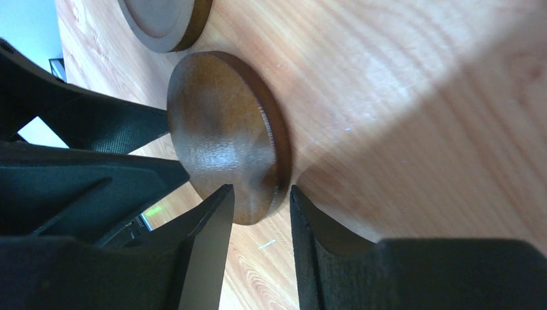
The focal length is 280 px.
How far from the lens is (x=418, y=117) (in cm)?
9.5

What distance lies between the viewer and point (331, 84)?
114 mm

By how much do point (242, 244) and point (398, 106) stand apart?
0.513 feet

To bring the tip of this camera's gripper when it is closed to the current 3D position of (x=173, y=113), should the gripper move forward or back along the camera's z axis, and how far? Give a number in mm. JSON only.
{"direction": "forward", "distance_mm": 41}

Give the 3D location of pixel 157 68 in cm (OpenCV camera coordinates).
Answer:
(-8.7, -6.6, 21.3)

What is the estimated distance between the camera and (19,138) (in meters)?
0.17

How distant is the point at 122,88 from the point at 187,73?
151 mm

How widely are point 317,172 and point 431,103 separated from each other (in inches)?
2.35

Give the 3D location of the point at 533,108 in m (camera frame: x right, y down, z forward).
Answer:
(0.071, -0.012, 0.075)

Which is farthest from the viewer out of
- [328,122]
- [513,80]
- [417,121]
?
[328,122]

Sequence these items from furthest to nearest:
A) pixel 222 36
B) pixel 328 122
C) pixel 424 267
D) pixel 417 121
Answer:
1. pixel 222 36
2. pixel 328 122
3. pixel 417 121
4. pixel 424 267

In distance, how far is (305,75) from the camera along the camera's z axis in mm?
122

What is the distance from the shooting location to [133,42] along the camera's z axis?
0.752ft

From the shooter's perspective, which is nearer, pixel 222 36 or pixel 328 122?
pixel 328 122

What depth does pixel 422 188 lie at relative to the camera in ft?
0.34

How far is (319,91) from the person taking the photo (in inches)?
4.72

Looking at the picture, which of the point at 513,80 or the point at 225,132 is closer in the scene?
the point at 513,80

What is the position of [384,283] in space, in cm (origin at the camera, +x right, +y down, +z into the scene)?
(1.3, 1.5, 3.1)

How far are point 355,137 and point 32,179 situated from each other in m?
0.14

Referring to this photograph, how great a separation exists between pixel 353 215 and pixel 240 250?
0.387ft

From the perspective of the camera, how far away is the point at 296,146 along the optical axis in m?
0.14

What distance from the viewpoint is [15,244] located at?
0.03m

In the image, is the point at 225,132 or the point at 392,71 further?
the point at 225,132

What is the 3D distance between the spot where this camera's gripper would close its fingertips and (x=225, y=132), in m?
0.04

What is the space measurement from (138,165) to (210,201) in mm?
45

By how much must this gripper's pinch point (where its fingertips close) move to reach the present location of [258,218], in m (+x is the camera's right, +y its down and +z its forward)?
(-0.001, 0.018, 0.012)

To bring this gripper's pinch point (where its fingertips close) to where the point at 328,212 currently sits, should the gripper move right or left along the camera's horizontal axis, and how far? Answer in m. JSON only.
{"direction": "right", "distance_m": 0.035}
